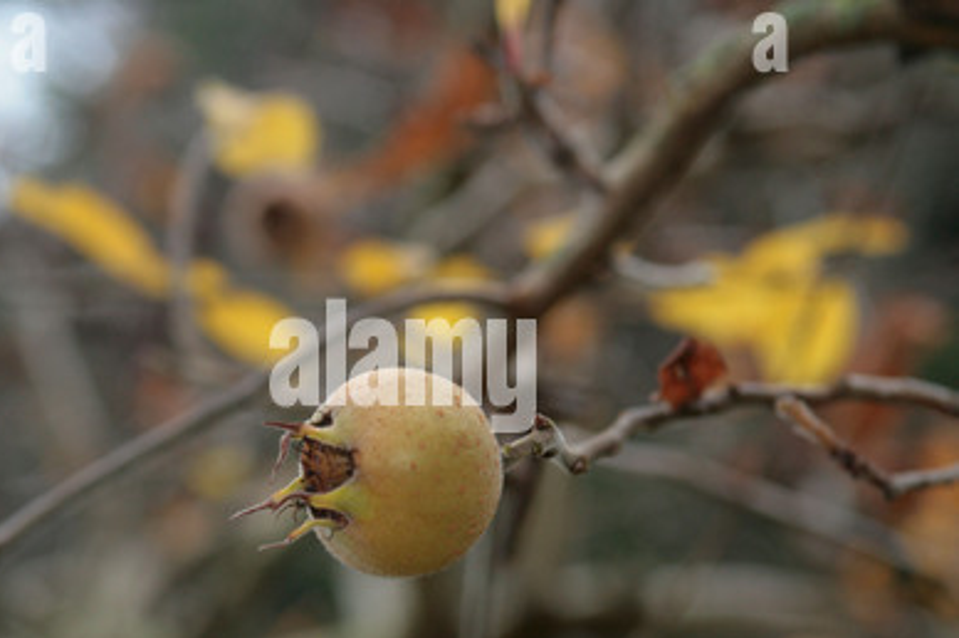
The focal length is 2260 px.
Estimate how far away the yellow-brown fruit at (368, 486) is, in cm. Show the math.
Opposite edges: (235, 515), (495, 513)
Actual size ≈ 3.4 cm
Size in pixels = sqrt((495 - 235)^2 + (515 - 513)^2) = 260 px
Distance from the camera = focal length * actual size / size in pixels = 2260 * 3.4 / 260 = 29.6 cm
